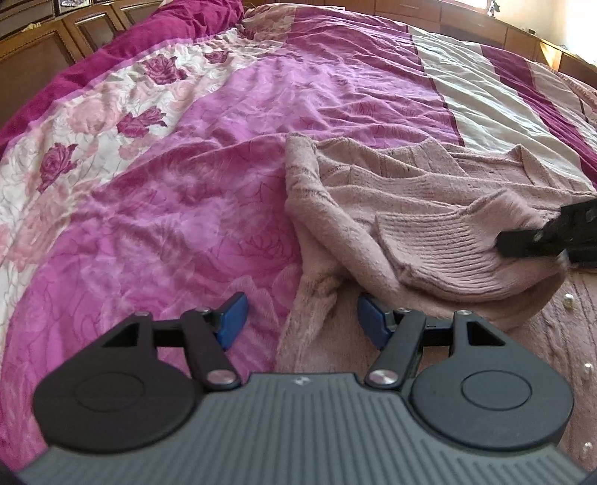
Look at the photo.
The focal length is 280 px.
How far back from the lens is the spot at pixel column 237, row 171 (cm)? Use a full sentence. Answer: The z-distance from the camera to the spot at pixel column 237, row 171 is 27.5 centimeters.
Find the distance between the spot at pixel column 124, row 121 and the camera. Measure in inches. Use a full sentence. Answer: The camera is separated from the spot at pixel column 124, row 121 by 14.3 inches.
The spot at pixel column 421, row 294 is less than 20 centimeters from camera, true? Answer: Yes
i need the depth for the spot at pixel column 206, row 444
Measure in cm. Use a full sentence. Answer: The camera sees the spot at pixel column 206, row 444 at a depth of 3.8 centimeters.
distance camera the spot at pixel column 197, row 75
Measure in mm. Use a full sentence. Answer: Looking through the camera, the spot at pixel column 197, row 75 is about 562 millimeters away.
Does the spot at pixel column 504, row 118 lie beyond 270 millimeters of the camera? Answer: Yes
